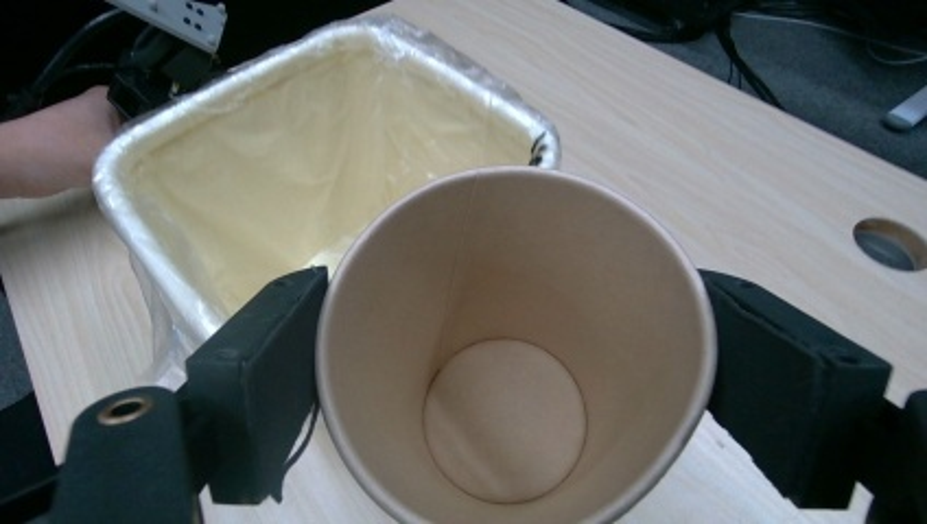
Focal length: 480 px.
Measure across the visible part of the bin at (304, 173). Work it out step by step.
Physical span ≈ 16.6 cm
Edge pixels: (132, 256), (484, 71)
Span in pixels = √((484 - 132)² + (256 - 71)²) = 398 px
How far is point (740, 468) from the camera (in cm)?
25.7
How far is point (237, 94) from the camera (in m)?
0.235
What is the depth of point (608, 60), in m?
0.485
